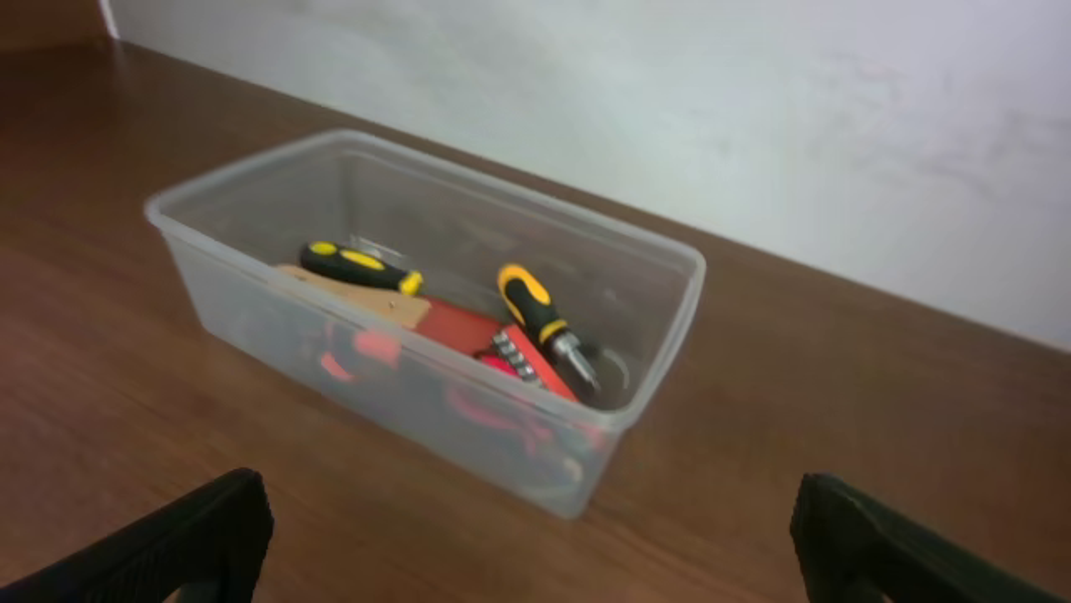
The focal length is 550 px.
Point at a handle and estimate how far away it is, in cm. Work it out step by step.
Location: (332, 260)
Opposite edges: (302, 252), (419, 286)
Apparent size = √((419 - 302)² + (286 - 252)²) = 122 px
True size ≈ 9.9 cm
Distance from the camera = focal length × true size / apparent size = 550 × 9.9 / 122 = 44.6 cm
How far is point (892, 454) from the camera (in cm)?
38.4
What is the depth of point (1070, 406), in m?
0.460
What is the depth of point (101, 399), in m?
0.325
